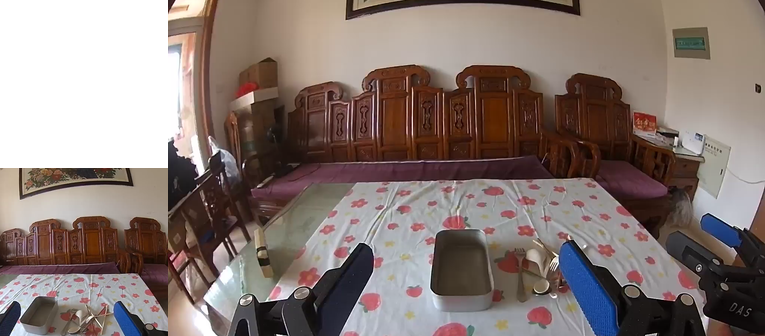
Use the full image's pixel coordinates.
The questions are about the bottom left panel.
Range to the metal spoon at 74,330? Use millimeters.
It's 362mm away.

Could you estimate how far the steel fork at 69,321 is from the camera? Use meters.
The depth is 0.424m.

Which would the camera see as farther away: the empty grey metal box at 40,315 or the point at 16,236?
The farther one is the point at 16,236.

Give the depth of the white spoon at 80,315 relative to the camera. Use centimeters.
The camera is 43.8cm from the white spoon at 80,315.

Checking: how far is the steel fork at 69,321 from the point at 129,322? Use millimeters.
434mm or so.

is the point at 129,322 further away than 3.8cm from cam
yep

